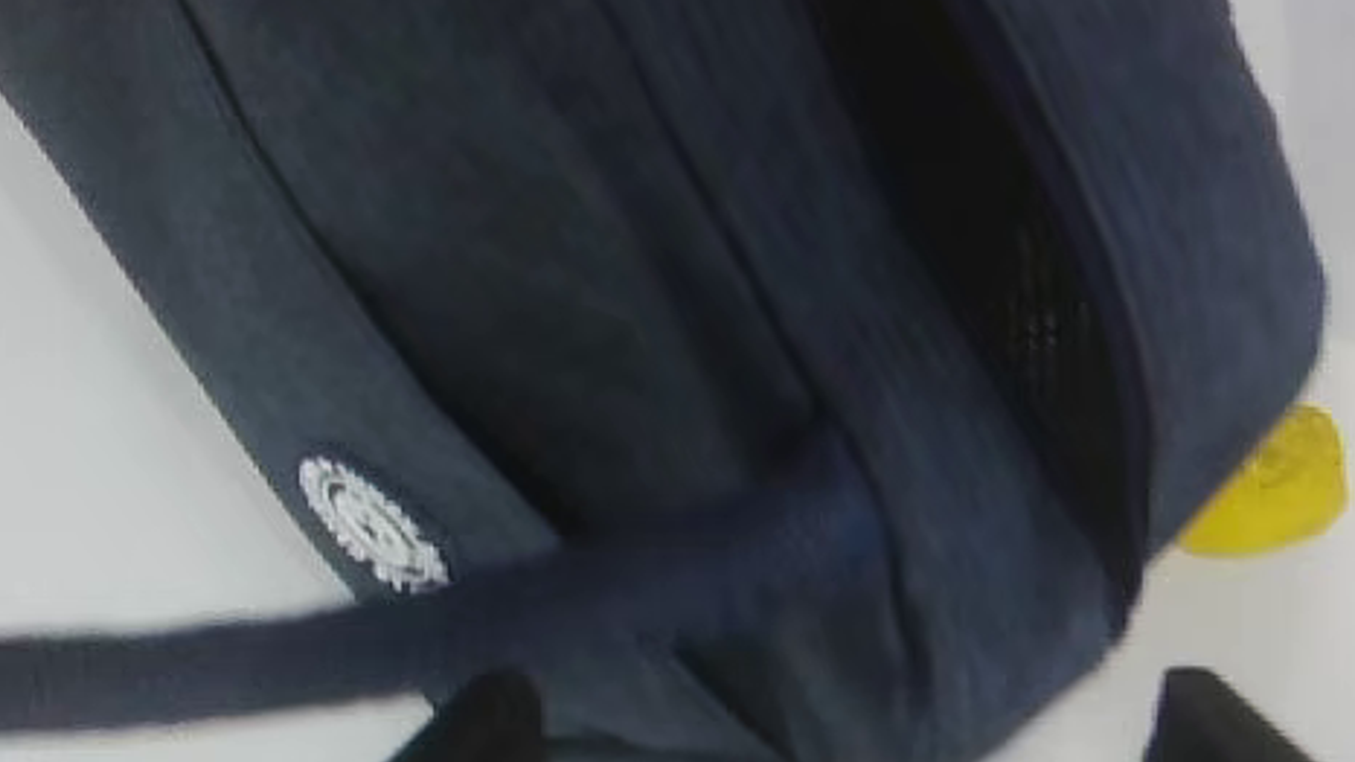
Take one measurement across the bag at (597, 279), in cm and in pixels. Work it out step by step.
Real span ≈ 20.0 cm
Opposite edges: (135, 279), (1318, 279)
Span in the image = 1318 - 135 = 1183 px
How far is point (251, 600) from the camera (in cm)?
30.0
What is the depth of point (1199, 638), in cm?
43.9
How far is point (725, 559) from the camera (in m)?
0.154
